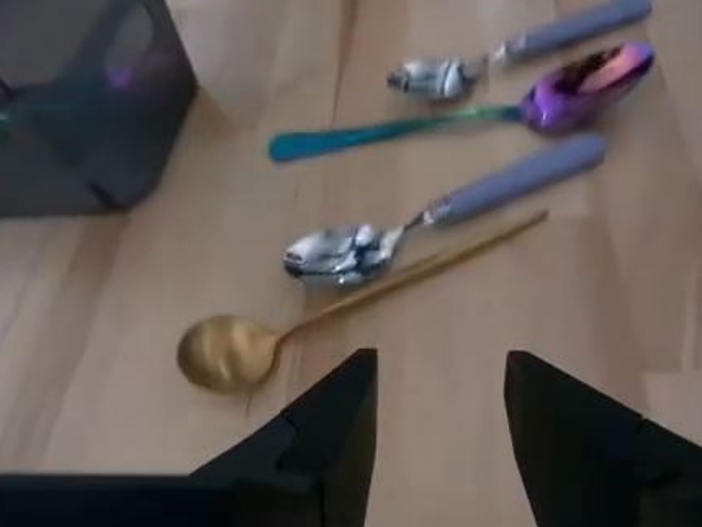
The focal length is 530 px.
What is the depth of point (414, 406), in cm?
20.7
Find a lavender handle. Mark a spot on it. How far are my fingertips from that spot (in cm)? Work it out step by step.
Where the fingertips would meet: at (450, 381), depth: about 11.0 cm
Lavender handle: at (570, 157), depth: about 25.2 cm
Forward = object depth - fingertip depth = 25.2 - 11.0 = 14.2 cm
Right of the fingertips: about 7.0 cm
Down from the fingertips: about -8.1 cm
Distance = sqrt(forward^2 + right^2 + down^2) = sqrt(14.2^2 + 7.0^2 + (-8.1)^2) = 17.8 cm
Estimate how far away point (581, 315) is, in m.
0.216
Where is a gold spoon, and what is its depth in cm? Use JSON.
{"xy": [228, 346], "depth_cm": 22.0}
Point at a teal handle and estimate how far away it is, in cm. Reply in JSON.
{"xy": [293, 144], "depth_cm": 29.8}
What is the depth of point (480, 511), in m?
0.185
